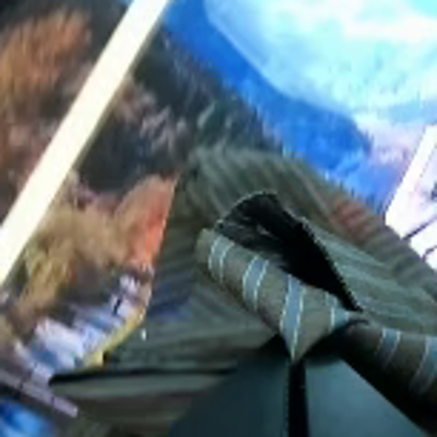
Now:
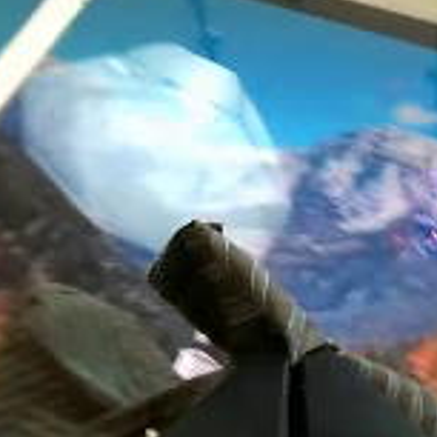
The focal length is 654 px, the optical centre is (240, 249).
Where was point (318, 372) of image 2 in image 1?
on the gripper
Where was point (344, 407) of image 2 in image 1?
on the gripper
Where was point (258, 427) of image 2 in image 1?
on the gripper
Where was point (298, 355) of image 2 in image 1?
on the gripper
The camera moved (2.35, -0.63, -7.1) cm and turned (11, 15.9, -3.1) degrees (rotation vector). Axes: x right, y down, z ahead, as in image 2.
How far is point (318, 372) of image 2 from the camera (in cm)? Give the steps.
In image 1: it moves with the camera, so can't triangulate
Depth ≈ 13.7 cm
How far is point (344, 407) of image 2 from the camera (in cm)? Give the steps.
In image 1: it moves with the camera, so can't triangulate
Depth ≈ 11.9 cm
